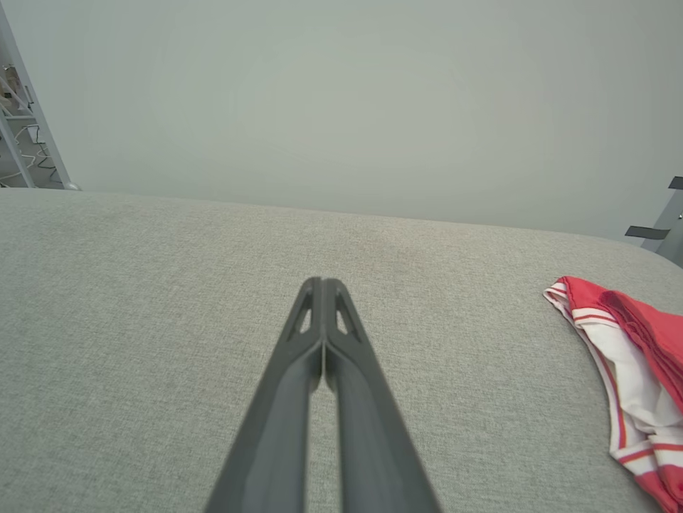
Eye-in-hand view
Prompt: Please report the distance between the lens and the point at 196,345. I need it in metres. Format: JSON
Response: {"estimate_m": 0.256}

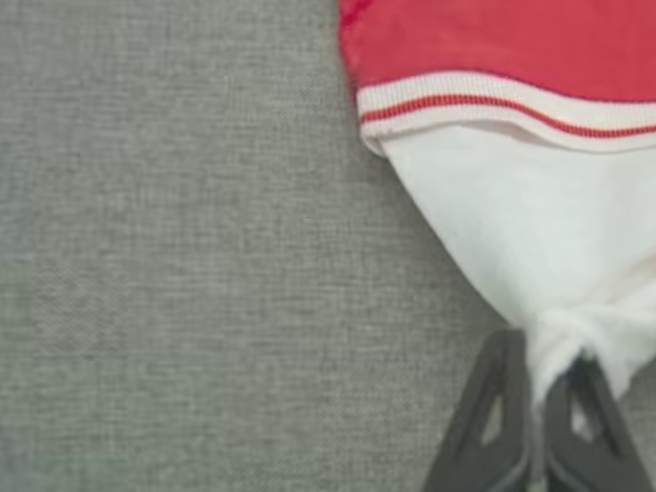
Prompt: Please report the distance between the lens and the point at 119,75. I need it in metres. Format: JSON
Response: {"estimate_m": 0.191}

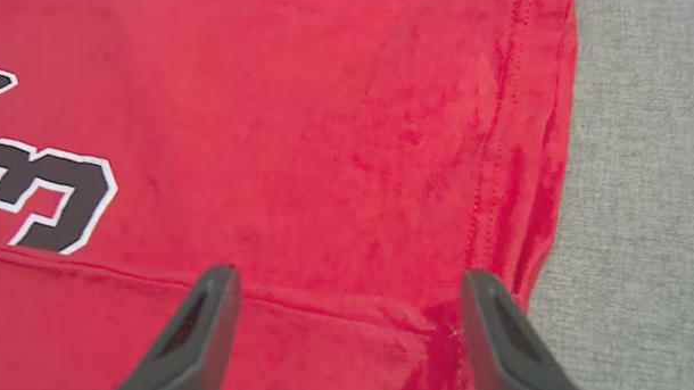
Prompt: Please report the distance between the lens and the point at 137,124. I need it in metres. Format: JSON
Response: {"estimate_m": 0.218}

